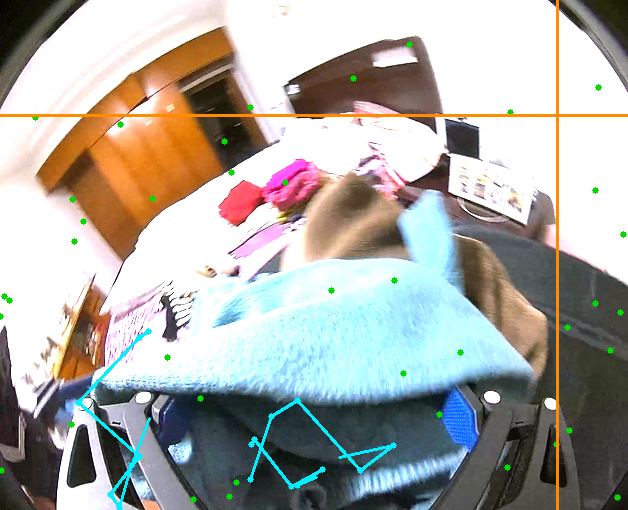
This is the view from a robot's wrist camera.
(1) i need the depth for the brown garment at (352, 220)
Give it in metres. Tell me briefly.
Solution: Somewhere near 0.21 m.
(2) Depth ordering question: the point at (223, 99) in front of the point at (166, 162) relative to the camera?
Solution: no
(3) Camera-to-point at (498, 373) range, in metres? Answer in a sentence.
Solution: I'd say 0.07 m.
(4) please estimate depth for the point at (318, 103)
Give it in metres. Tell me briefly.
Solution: 1.57 m or so.
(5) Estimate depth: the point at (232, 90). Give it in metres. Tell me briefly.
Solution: Approximately 2.86 m.
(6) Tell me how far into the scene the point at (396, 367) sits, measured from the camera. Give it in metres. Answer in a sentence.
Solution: Its depth is about 0.08 m.
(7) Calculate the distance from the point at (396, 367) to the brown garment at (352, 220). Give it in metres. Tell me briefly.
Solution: About 0.16 m.
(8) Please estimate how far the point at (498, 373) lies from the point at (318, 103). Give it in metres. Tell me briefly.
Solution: 2.06 m or so.
